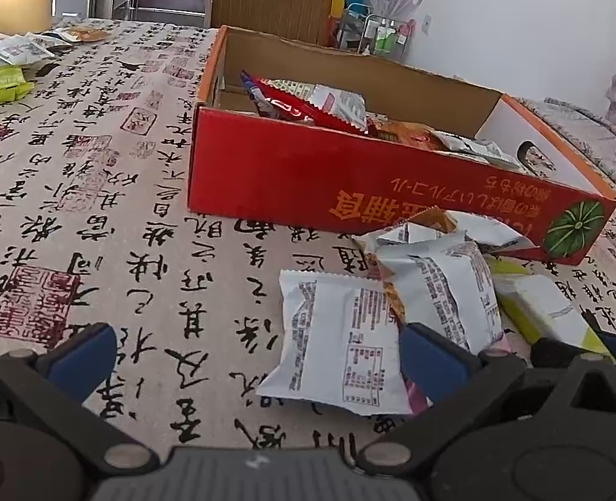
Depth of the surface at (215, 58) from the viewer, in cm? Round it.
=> 30 cm
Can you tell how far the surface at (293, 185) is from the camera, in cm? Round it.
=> 26 cm
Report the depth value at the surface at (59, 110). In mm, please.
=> 332 mm
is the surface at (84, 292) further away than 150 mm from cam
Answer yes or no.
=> Yes
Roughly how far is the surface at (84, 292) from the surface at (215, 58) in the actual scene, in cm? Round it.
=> 19 cm
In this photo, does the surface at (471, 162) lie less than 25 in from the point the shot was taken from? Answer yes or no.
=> Yes
